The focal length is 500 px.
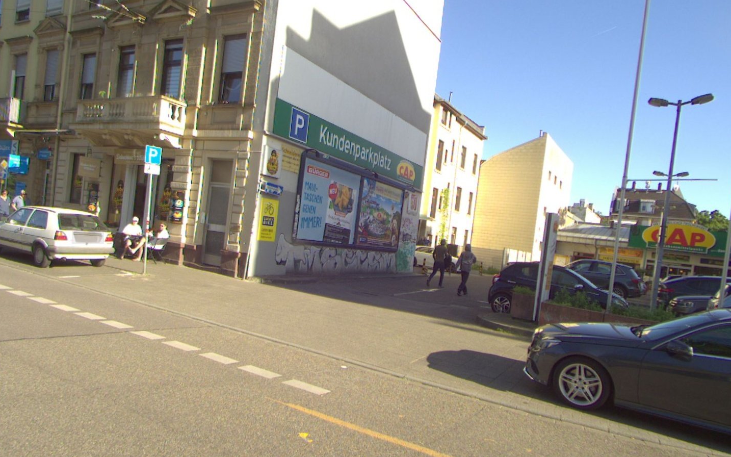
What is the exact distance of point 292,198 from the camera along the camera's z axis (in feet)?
52.2

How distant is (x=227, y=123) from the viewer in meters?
15.1

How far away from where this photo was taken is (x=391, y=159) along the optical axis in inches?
843

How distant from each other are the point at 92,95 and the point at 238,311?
13.3 metres

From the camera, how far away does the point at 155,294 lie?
10660mm

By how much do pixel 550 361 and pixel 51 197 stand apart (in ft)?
64.9

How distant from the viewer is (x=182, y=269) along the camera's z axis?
14958 millimetres

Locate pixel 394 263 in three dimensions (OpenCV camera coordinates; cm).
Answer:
(129, 152, 2263)

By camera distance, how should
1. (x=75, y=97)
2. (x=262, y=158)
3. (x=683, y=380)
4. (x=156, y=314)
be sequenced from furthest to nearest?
1. (x=75, y=97)
2. (x=262, y=158)
3. (x=156, y=314)
4. (x=683, y=380)

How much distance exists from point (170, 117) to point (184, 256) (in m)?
4.14

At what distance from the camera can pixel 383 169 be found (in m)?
20.9

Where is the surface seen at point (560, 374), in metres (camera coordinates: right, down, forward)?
(2.46, 1.77, 6.34)

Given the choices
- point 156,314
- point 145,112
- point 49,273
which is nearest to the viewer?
point 156,314

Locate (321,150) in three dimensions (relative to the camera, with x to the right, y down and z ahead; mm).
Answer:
(-1462, -2518, 16964)

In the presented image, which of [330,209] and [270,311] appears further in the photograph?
[330,209]

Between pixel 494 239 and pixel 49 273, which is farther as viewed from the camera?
pixel 494 239

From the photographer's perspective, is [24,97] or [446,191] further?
[446,191]

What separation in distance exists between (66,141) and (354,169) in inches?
445

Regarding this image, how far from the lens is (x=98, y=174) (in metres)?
17.8

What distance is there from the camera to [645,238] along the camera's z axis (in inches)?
1837

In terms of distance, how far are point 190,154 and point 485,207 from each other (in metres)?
35.9

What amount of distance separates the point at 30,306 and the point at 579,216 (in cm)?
7006

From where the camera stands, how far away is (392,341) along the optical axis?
8759mm
